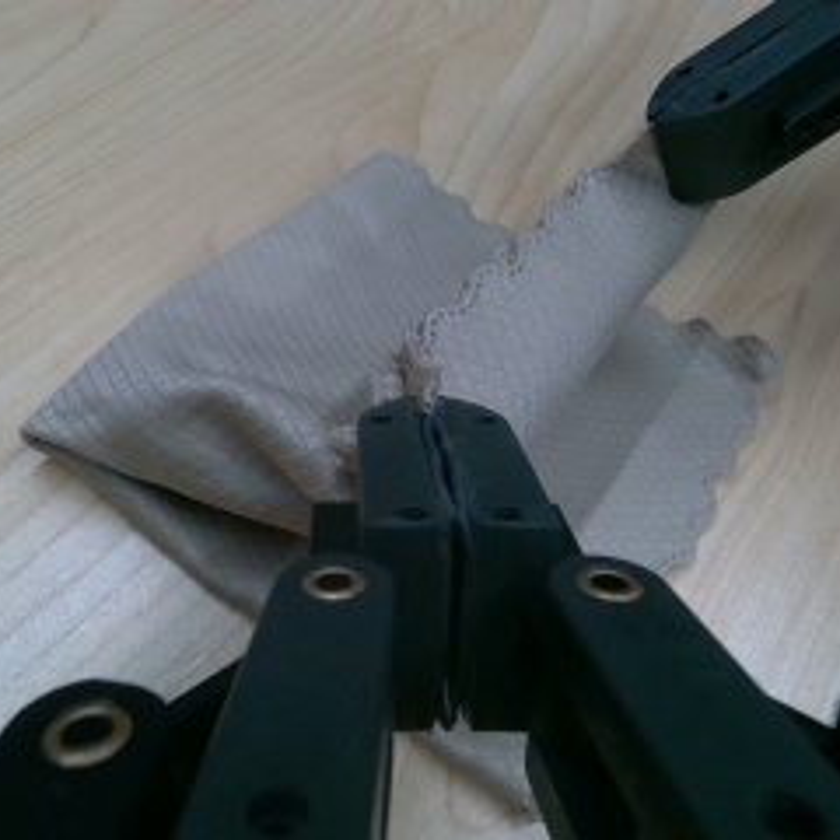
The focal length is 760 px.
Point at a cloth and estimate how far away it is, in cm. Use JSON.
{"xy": [309, 376], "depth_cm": 17.0}
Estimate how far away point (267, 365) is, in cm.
16.9
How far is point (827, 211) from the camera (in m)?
0.23
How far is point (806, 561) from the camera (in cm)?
16.5
